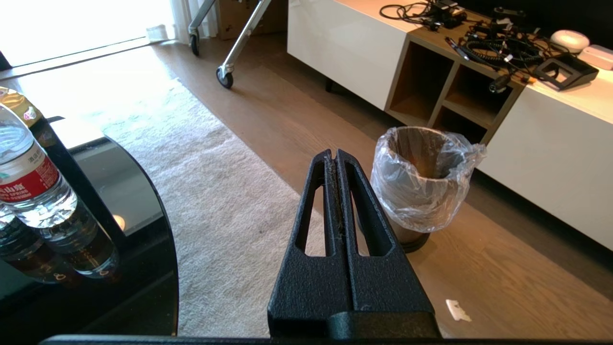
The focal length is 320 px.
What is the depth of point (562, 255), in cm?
94.8
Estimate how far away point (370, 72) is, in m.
1.183
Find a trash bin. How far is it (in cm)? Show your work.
Pixel: (422, 187)
Opposite edges: (372, 163), (460, 205)
Apparent size = sqrt((460 - 372)^2 + (205 - 163)^2) = 98 px
Physical size: about 22.2 cm
Distance from the camera = focal length * physical size / apparent size = 320 * 22.2 / 98 = 72.5 cm
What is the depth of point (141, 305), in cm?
34.9
